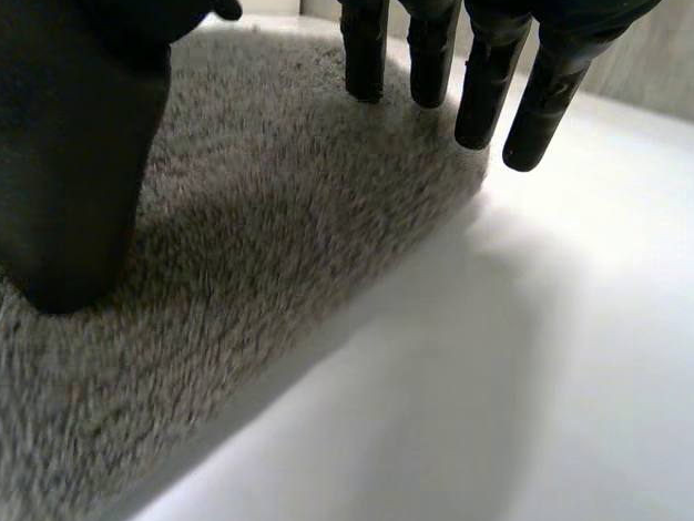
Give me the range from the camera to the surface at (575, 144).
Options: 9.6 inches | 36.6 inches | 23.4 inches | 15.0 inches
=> 15.0 inches
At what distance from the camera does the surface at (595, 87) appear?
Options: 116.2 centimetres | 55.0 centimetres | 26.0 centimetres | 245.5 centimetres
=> 55.0 centimetres
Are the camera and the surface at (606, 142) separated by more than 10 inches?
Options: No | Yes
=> Yes
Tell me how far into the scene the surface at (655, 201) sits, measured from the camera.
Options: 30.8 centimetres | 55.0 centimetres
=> 30.8 centimetres
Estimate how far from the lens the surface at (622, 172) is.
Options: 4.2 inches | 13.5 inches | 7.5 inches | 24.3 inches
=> 13.5 inches
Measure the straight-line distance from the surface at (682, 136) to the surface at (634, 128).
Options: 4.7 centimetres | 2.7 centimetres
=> 4.7 centimetres
